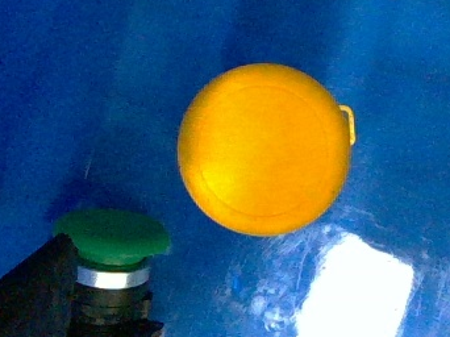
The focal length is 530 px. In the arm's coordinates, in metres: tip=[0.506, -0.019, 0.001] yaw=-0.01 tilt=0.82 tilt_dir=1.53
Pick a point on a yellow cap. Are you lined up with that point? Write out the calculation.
Yellow cap: pixel (265, 137)
Spot straight below the gripper: (248, 269)
Gap right in the image ≈ -0.004 m
Gap up in the image ≈ 0.021 m
Image right, in the arm's axes = (cos(yaw), sin(yaw)) = (cos(-0.01), sin(-0.01)) = (1.000, -0.010)
Image up, in the arm's axes = (-sin(yaw), cos(yaw)) = (0.010, 1.000)
Move = gap right × image right + gap up × image up = -0.004 × (1.000, -0.010) + 0.021 × (0.010, 1.000) = (-0.004, 0.021) m
New position = tip + move = (0.506, -0.019) + (-0.004, 0.021) = (0.502, 0.002) m
Distance to move = √((-0.004)² + 0.021²) = 0.021 m
Lined up (within 0.02 m)? 0.021 ≥ 0.02, so no
